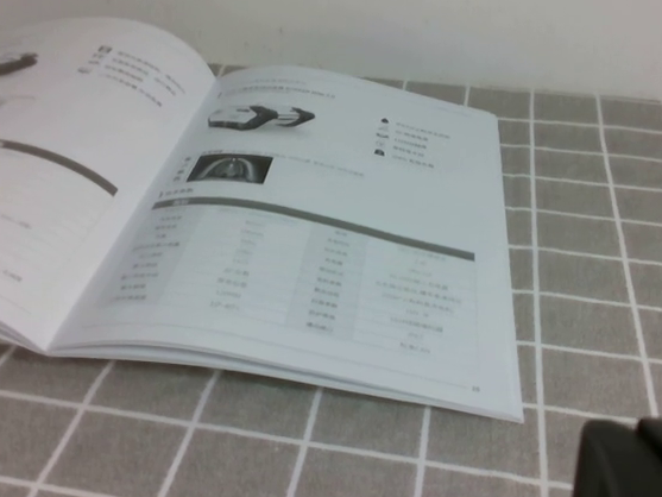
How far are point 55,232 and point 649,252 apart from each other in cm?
32.6

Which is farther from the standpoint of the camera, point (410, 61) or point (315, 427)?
point (410, 61)

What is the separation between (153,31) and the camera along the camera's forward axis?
0.56m

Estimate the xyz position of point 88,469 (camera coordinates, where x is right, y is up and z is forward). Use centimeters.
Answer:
(-9.8, -8.9, 29.1)

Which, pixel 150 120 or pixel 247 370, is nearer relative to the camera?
pixel 247 370

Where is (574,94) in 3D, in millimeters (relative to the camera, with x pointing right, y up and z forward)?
(192, 121, 573)

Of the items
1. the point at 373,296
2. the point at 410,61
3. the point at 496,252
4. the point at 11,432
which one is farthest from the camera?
the point at 410,61

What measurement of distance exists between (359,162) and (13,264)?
203 millimetres

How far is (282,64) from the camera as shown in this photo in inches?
21.40

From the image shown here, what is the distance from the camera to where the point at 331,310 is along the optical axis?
34.0 cm

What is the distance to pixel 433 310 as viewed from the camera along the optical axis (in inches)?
13.97

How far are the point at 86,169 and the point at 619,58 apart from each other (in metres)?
0.40

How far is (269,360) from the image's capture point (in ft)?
1.04

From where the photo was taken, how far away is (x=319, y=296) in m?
0.34

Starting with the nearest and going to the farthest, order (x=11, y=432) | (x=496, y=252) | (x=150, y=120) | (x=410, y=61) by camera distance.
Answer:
(x=11, y=432)
(x=496, y=252)
(x=150, y=120)
(x=410, y=61)

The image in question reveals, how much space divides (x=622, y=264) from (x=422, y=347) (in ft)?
0.48

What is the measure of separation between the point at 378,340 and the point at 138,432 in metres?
0.11

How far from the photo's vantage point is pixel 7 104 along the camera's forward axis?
46.5 centimetres

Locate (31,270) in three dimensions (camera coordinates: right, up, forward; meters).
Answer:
(-0.140, -0.010, 0.342)

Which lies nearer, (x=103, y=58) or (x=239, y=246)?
(x=239, y=246)

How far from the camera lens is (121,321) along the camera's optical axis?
0.34 meters

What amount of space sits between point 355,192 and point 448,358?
125 mm

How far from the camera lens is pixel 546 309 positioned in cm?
37.5
